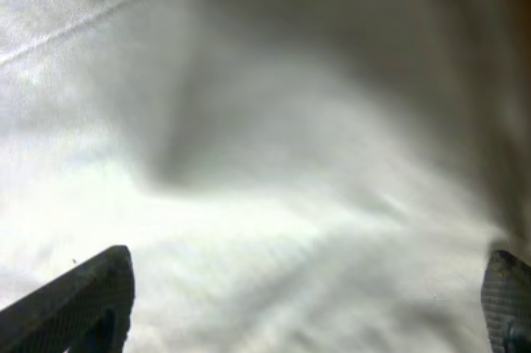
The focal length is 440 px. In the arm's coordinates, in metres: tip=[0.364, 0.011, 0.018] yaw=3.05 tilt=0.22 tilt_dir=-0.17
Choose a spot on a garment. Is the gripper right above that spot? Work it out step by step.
Garment: pixel (206, 81)
Spot straight below the gripper: (332, 208)
Offset right in the picture ≈ -0.033 m
Offset up in the picture ≈ 0.033 m
Picture right, in the arm's axes = (cos(yaw), sin(yaw)) = (cos(3.05), sin(3.05)) = (-0.996, 0.091)
Picture up, in the arm's axes = (-sin(yaw), cos(yaw)) = (-0.091, -0.996)
Move = offset right × picture right + offset up × picture up = -0.033 × (-0.996, 0.091) + 0.033 × (-0.091, -0.996) = (0.030, -0.036) m
Goal = tip + move = (0.364, 0.011) + (0.030, -0.036) = (0.394, -0.025) m
Length of the move = √(0.030² + (-0.036)²) = 0.047 m
Lined up (within 0.02 m)? 0.047 ≥ 0.02, so no
